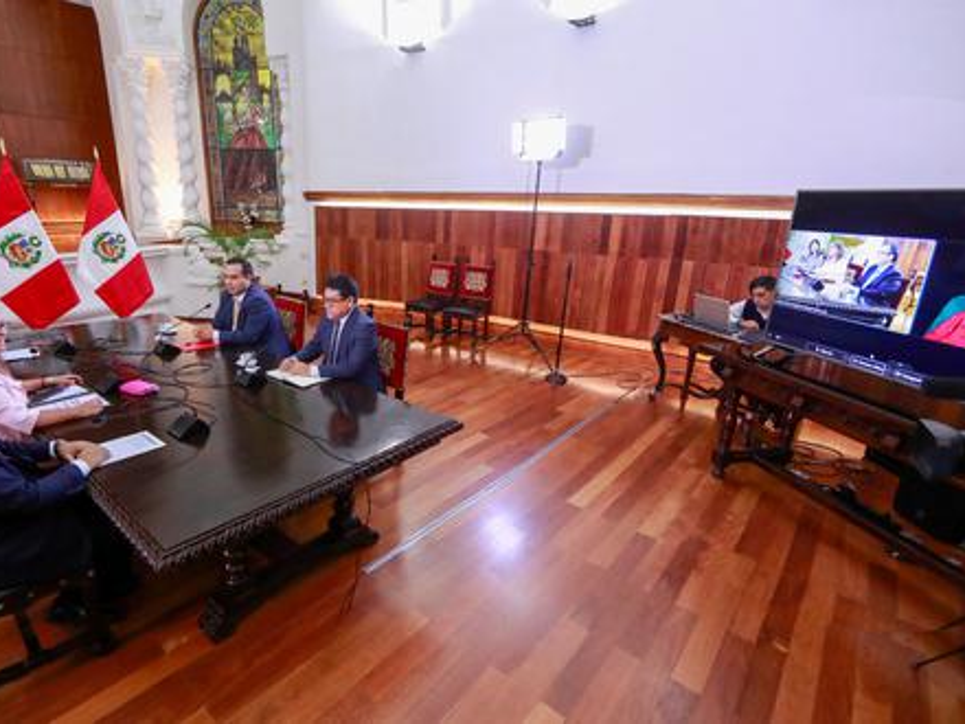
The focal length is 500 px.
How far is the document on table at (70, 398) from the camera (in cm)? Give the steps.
Opposite edges: (31, 403), (104, 398)
True size ~ 30.3 cm
Size in pixels = sqrt((104 - 31)**2 + (403 - 398)**2) = 73 px
Depth = focal length * true size / size in pixels = 500 * 30.3 / 73 = 207.5 cm
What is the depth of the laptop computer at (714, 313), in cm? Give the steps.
Opposite edges: (691, 308), (737, 318)
True size ~ 33.6 cm
Size in pixels = sqrt((737 - 691)**2 + (318 - 308)**2) = 47 px
Depth = focal length * true size / size in pixels = 500 * 33.6 / 47 = 357.4 cm
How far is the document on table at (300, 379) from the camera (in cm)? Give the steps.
Opposite edges: (267, 372), (324, 382)
True size ~ 26.8 cm
Size in pixels = sqrt((324 - 267)**2 + (382 - 372)**2) = 58 px
Depth = focal length * true size / size in pixels = 500 * 26.8 / 58 = 231.0 cm
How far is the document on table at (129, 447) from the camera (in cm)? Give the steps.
Opposite edges: (103, 461), (165, 443)
True size ~ 21.6 cm
Size in pixels = sqrt((165 - 103)**2 + (461 - 443)**2) = 65 px
Depth = focal length * true size / size in pixels = 500 * 21.6 / 65 = 166.2 cm
